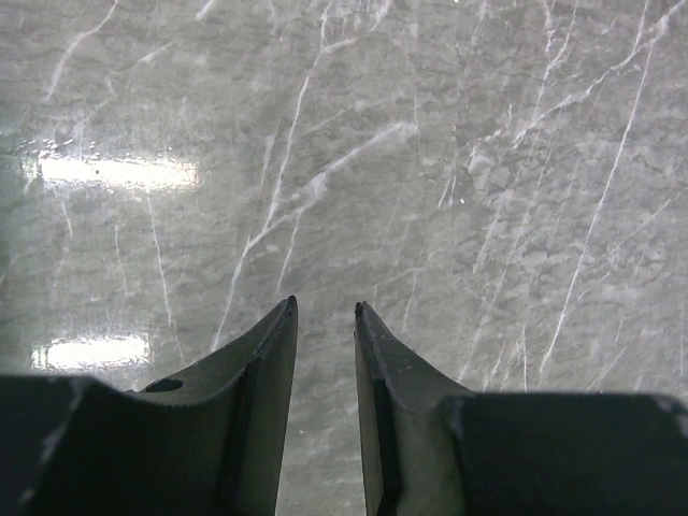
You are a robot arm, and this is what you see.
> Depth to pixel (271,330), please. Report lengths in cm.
about 11.3 cm
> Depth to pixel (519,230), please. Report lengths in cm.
about 36.1 cm
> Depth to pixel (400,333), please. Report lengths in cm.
about 33.1 cm
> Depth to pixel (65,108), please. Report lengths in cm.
about 24.7 cm
